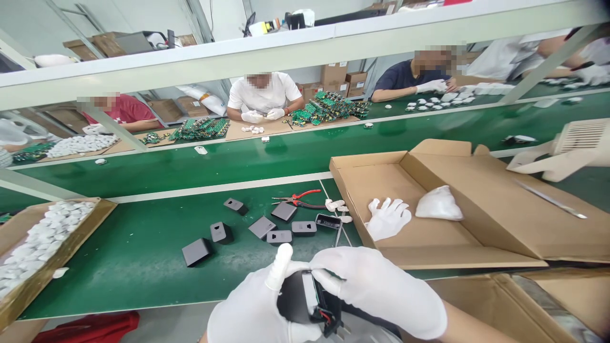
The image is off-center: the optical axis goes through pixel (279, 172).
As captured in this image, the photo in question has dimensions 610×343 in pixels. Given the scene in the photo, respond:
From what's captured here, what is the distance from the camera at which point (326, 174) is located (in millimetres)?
552

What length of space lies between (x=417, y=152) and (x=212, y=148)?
104.5 cm

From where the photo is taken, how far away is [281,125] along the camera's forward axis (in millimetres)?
902

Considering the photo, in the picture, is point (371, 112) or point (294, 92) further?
point (294, 92)

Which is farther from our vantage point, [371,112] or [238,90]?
[238,90]

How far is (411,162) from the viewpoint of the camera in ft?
1.61

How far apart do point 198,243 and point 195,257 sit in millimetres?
37

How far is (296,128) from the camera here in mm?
852

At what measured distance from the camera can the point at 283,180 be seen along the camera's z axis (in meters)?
0.58

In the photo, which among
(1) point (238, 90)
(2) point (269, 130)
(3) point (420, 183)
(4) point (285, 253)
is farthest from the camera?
(1) point (238, 90)

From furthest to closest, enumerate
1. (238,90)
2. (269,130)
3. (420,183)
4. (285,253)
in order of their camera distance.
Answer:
1. (238,90)
2. (269,130)
3. (420,183)
4. (285,253)

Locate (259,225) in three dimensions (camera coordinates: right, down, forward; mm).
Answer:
(-51, 184, 395)

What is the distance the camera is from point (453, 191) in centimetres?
37.7

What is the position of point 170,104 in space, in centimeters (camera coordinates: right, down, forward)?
(-180.6, -150.2, 252.3)

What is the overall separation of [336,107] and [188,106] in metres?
2.97

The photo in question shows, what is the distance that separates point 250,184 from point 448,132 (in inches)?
77.58

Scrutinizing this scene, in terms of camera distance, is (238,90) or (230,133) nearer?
(230,133)

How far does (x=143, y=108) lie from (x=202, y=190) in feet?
3.68

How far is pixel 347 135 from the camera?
1.04 meters

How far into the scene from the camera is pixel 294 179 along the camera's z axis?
0.57 meters

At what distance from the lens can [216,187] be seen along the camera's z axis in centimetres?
57.7

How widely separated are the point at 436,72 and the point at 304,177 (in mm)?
1281

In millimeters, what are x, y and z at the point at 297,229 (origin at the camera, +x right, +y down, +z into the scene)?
(45, 176, 352)
